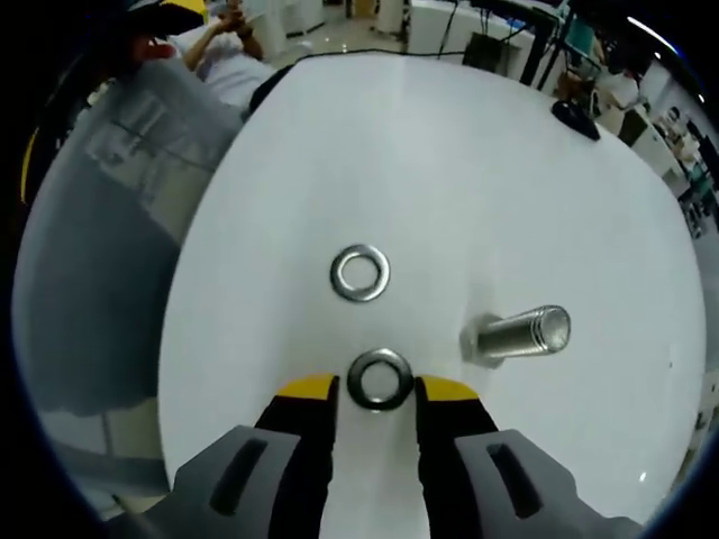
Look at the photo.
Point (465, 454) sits 5 cm from the camera.
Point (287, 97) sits 22 cm from the camera.
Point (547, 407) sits 11 cm from the camera.
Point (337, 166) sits 17 cm from the camera.
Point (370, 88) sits 22 cm from the camera.
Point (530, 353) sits 7 cm from the camera.
